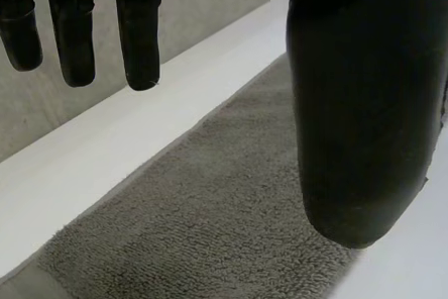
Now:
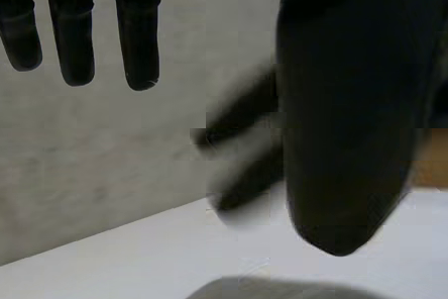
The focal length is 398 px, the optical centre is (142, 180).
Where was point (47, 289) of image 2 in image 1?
[115, 125]
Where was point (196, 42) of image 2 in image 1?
out of view
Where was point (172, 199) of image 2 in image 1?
[199, 32]
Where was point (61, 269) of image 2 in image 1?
[119, 110]
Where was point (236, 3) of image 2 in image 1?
out of view
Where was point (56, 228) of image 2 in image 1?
[101, 81]
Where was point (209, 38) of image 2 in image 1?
out of view
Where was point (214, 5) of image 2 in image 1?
out of view
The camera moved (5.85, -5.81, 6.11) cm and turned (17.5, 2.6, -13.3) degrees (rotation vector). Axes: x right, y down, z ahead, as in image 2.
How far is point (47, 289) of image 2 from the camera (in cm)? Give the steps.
Same point in image 1: (115, 125)
Lens distortion: small
With the camera's turn undone = (115, 125) rotated by (-17.5, -2.6, 13.3) degrees = (96, 240)
Disparity in x = 96 - 47 = 49 px
Pixels from centre = 96 - 142 = -46 px
Depth = (focal length * move right - pixels from centre * move ahead) / disparity = (398 * 5.85 - (-46) * 6.11) / 49 = (2328.3 - (-281.06)) / 49 = 2609.36 / 49 = 53.3 cm
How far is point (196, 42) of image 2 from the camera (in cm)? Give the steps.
Same point in image 1: out of view, so can't triangulate
Depth ~ 85.9 cm
